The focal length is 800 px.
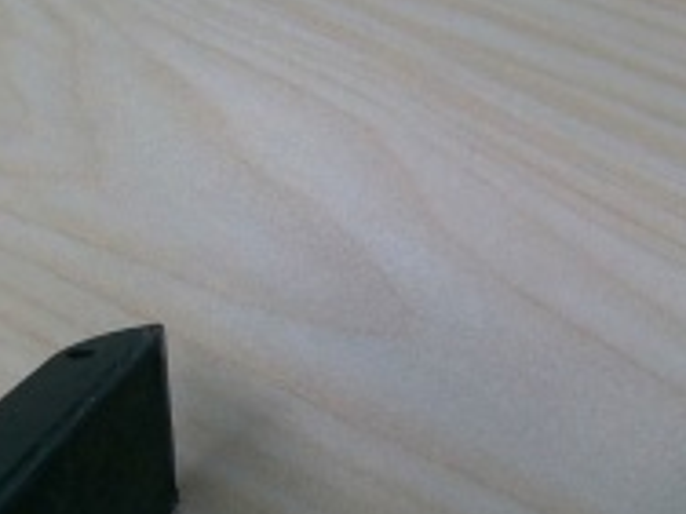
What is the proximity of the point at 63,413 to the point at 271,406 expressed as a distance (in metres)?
0.043

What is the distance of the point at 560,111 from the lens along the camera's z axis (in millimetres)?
132

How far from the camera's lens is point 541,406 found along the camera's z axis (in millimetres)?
104

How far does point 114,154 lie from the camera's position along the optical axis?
134mm

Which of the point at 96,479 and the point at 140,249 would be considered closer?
the point at 96,479

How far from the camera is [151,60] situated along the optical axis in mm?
145

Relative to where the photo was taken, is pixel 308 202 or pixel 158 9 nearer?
pixel 308 202

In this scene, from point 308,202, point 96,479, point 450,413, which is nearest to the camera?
point 96,479

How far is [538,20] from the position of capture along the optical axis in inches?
5.66

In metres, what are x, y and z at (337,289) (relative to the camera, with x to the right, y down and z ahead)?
(-0.001, 0.005, 0.116)

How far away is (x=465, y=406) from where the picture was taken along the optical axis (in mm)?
105

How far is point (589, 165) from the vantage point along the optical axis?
125mm

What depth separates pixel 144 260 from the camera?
0.400 ft

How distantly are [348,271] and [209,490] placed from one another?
0.037 metres

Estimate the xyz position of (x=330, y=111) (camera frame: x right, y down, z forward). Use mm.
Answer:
(-2, -24, 135)

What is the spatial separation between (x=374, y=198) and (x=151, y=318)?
38mm

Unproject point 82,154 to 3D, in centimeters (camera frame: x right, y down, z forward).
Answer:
(-4.2, -1.6, 13.4)

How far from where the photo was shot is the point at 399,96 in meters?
0.136

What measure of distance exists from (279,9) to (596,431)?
9.5 centimetres

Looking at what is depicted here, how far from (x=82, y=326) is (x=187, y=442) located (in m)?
0.025

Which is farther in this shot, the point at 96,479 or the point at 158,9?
the point at 158,9

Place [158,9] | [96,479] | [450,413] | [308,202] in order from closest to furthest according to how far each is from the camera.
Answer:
1. [96,479]
2. [450,413]
3. [308,202]
4. [158,9]

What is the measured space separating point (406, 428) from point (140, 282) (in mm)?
45
